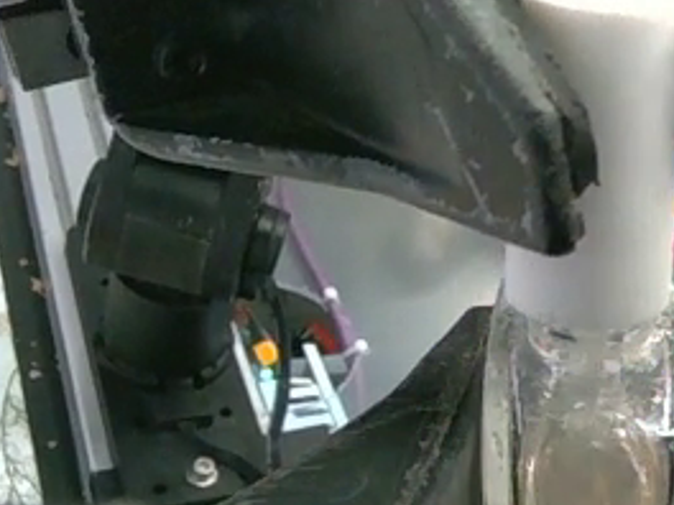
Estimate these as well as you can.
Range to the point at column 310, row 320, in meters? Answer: approx. 0.661 m
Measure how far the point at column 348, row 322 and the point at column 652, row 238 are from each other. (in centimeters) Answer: approx. 56.6 cm
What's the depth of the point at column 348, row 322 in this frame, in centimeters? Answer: approx. 66.6 cm
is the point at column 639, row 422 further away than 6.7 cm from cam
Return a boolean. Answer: true
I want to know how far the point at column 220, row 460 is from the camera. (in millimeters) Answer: approx. 570 mm
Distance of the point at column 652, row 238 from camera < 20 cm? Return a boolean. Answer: true
